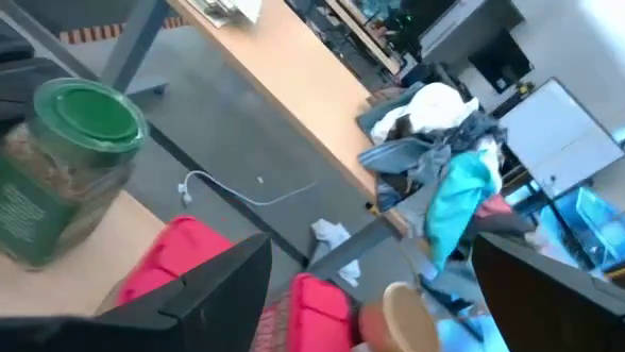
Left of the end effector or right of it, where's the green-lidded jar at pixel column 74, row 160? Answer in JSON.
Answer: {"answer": "left"}
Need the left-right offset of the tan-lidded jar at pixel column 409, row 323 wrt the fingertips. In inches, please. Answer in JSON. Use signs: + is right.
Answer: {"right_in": 1.4}
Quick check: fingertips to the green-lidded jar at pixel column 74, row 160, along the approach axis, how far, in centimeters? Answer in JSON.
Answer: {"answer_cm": 4.9}
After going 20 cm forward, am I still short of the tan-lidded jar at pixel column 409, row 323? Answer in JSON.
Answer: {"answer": false}
